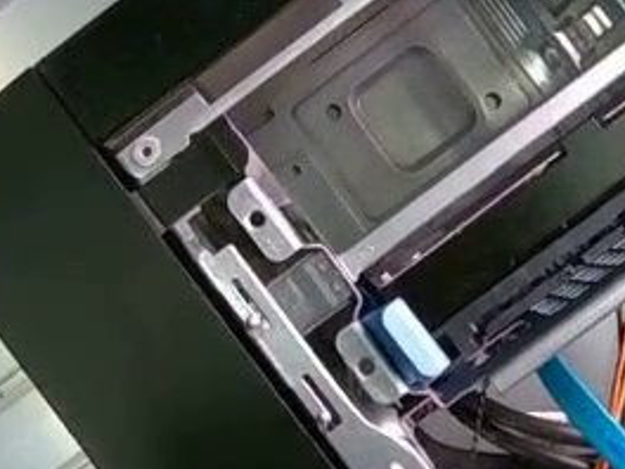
the spot at (x=84, y=318) depth (from camera) - 17.1 cm
the spot at (x=450, y=216) distance to camera - 19.2 cm
lens-to-spot at (x=320, y=271) distance - 18.8 cm
the spot at (x=406, y=247) depth estimate - 19.2 cm
Euclidean the spot at (x=450, y=216)–the spot at (x=406, y=247) - 1.1 cm
